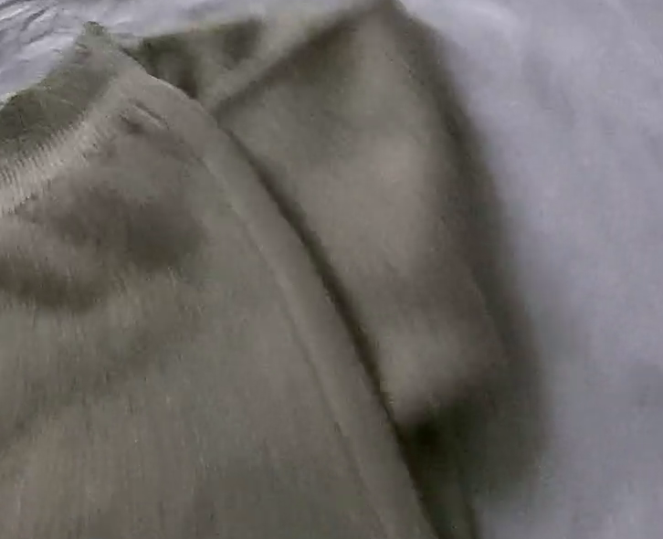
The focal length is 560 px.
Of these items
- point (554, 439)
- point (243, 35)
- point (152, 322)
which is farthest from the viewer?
point (243, 35)

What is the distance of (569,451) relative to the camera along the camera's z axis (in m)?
0.135

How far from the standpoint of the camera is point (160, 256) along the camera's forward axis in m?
0.179

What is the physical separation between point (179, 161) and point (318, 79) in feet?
0.193

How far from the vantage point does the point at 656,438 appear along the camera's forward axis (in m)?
0.129

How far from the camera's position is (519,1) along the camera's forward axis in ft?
0.638

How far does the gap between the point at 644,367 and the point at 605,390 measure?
14 mm

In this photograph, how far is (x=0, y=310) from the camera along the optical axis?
184mm

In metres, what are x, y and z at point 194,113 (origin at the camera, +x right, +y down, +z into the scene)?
(-0.047, -0.059, 0.195)

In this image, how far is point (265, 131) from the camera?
19.4 centimetres

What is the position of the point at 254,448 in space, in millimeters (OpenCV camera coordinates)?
(-21, 50, 149)

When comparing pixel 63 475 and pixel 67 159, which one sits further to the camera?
pixel 67 159

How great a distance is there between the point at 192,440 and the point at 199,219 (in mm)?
73

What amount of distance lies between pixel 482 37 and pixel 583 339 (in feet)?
0.385

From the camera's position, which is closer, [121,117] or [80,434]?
[80,434]

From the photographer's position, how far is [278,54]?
0.205m

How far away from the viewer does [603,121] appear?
0.169 meters

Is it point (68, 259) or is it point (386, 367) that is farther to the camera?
point (68, 259)

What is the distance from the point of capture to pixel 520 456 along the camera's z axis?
13.8 cm

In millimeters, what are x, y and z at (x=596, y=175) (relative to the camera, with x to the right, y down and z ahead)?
(85, -34, 163)

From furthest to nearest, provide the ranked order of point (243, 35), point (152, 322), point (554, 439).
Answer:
point (243, 35)
point (152, 322)
point (554, 439)

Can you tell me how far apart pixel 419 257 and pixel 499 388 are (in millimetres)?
44

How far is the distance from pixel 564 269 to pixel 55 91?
20.5 cm
